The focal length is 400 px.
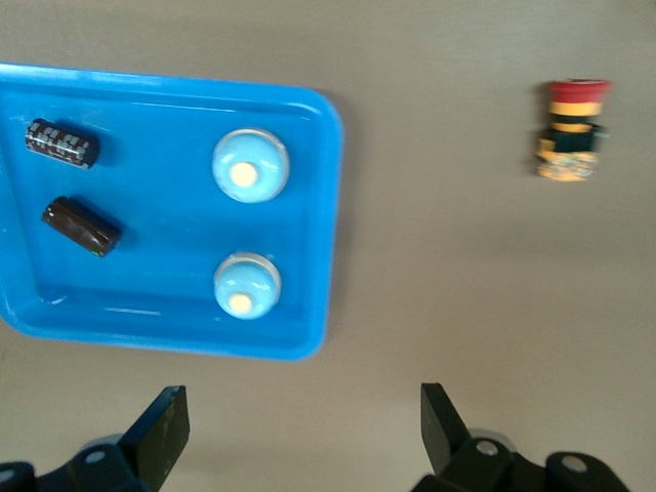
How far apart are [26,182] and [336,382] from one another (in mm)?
380

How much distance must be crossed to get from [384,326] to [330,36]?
283 mm

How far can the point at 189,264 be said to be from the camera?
40.4 cm

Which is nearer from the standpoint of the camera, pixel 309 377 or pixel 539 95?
pixel 539 95

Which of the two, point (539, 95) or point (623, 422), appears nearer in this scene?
point (539, 95)

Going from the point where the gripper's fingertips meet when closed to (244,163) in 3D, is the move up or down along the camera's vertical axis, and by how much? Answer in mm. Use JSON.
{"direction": "up", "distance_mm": 127}

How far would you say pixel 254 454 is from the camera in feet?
1.695

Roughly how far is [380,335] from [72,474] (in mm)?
357

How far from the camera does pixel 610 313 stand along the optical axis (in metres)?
0.409

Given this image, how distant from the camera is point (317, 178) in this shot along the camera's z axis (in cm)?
34.2

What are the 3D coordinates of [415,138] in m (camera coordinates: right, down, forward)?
(0.075, -0.095, 0.347)

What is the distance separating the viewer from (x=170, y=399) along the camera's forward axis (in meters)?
0.135

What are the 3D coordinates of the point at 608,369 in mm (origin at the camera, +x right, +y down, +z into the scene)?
(310, 136, 438)

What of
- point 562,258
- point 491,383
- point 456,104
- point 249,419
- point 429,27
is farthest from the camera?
point 249,419

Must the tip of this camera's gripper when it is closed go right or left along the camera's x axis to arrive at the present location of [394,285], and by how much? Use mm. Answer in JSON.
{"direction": "right", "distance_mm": 76}

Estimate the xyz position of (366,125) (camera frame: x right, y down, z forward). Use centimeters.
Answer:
(3.1, -10.6, 34.4)

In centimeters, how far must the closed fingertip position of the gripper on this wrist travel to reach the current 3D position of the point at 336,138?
21.5

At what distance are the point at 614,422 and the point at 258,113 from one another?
0.532 metres

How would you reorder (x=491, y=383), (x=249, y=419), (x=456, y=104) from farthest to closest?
(x=249, y=419), (x=491, y=383), (x=456, y=104)

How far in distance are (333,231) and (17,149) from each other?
0.990 feet

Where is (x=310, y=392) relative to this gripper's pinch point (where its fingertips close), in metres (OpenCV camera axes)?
(-0.013, 0.111, 0.305)

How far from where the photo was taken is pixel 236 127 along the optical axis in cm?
34.7

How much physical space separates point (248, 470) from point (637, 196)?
55.1 cm

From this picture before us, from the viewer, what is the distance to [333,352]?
0.443m

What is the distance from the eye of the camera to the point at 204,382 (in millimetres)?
470

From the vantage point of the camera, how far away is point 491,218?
14.69 inches

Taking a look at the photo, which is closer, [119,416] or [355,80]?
[355,80]
